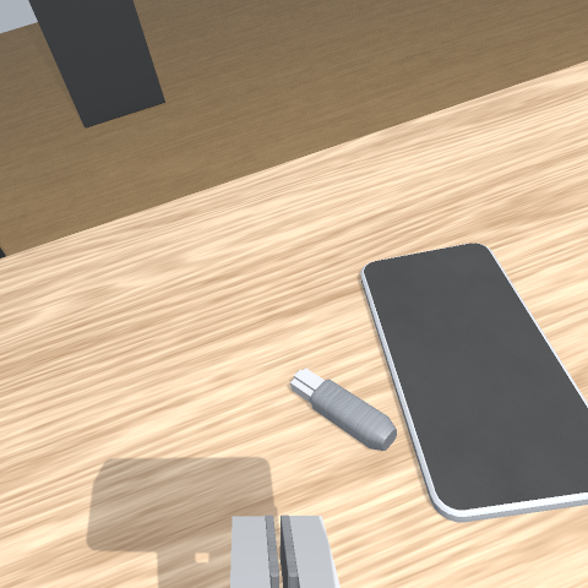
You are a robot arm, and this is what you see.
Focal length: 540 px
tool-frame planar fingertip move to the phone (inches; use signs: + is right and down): (+4, +0)
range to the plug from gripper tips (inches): 4
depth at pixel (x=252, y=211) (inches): 16
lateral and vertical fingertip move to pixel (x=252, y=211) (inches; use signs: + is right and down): (+0, -3)
